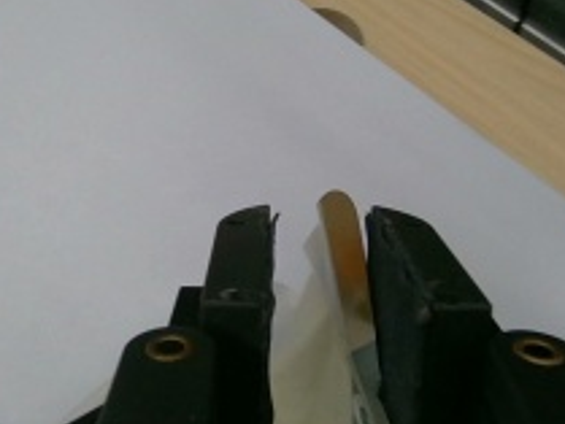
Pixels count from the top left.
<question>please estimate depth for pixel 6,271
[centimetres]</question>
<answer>About 27.5 centimetres</answer>
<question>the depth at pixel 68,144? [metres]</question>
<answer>About 0.303 metres</answer>
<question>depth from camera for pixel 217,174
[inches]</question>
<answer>About 11.9 inches</answer>
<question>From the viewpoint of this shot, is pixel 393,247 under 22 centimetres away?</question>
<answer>Yep</answer>
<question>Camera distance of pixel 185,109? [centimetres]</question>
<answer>About 31.5 centimetres</answer>
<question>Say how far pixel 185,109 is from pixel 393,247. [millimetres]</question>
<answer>About 241 millimetres</answer>
